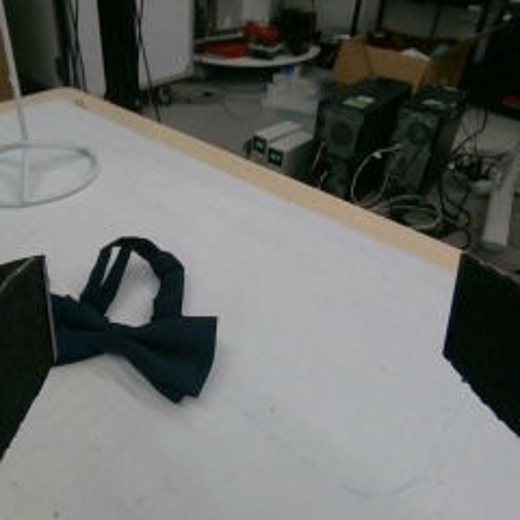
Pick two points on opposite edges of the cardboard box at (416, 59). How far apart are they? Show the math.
Physical size ≈ 60.8 cm
Endpoints: (336, 61), (466, 59)
Size in pixels = √((466 − 336)² + (61 − 59)²) = 130 px
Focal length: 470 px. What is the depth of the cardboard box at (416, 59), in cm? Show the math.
Depth = focal length × physical size / size in pixels = 470 × 60.8 / 130 = 219.8 cm
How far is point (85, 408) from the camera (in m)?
0.26
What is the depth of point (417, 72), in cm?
211.9
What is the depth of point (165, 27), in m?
2.38
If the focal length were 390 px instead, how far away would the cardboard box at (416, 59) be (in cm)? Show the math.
Depth = focal length × physical size / size in pixels = 390 × 60.8 / 130 = 182.4 cm
